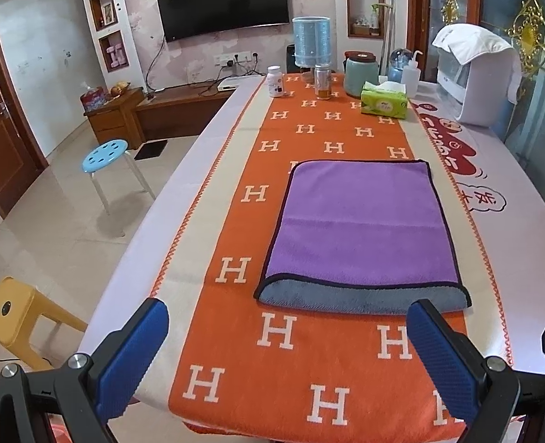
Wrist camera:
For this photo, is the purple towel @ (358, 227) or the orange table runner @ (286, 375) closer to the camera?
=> orange table runner
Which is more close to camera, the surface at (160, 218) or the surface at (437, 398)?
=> surface at (437, 398)
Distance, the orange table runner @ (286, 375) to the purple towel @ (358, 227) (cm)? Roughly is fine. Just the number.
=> 26
